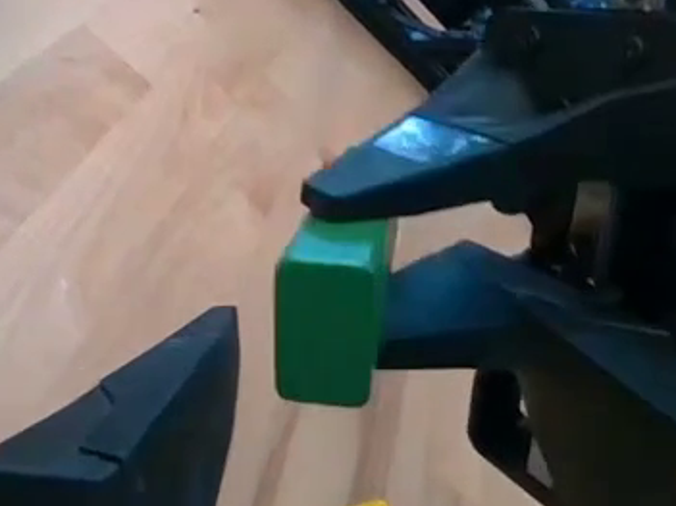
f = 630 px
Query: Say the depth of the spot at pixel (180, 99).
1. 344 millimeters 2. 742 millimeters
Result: 1
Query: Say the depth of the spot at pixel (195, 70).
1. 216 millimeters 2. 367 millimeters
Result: 2
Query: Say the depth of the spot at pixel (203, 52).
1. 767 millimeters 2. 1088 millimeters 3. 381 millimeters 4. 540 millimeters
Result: 3
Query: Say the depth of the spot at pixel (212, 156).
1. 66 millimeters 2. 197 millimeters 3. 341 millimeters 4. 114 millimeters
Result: 3
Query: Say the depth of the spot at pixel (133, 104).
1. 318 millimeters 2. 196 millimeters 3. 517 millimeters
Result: 1
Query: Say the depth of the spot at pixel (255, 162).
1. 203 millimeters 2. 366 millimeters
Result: 2
